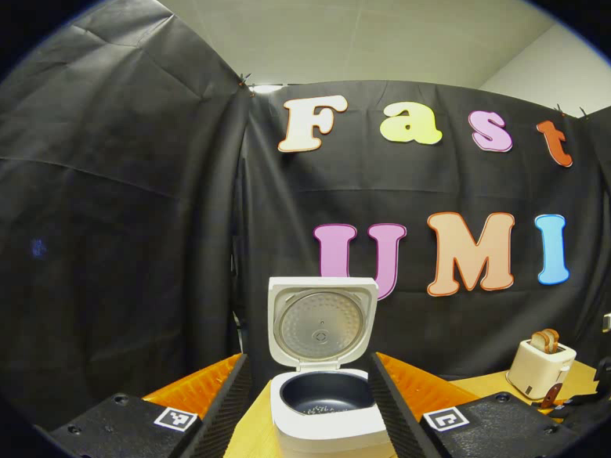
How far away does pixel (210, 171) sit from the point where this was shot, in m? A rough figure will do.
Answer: 0.75 m.
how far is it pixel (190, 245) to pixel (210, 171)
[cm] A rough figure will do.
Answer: 28 cm.
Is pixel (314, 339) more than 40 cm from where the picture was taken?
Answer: Yes.
